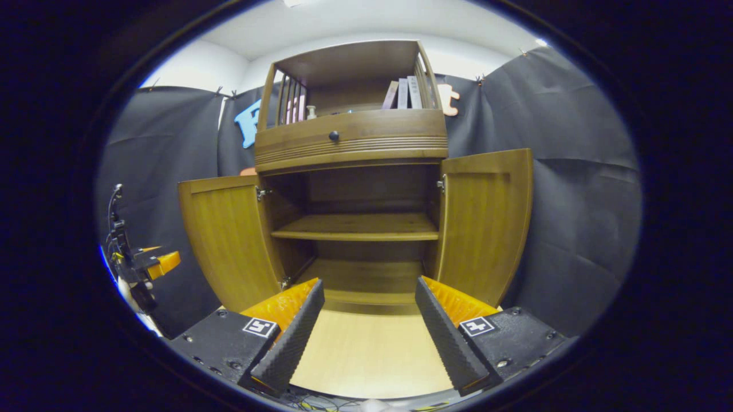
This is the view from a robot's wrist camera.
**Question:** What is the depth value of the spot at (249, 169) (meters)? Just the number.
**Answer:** 0.829

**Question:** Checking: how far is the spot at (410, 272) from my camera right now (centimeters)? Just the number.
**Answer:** 70.4

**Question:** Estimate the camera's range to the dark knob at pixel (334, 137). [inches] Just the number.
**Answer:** 15.8

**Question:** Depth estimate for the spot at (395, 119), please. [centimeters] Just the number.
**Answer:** 38.4

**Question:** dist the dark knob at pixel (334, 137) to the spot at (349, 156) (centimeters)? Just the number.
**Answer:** 6.6

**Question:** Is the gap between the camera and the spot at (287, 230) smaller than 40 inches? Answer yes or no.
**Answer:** yes

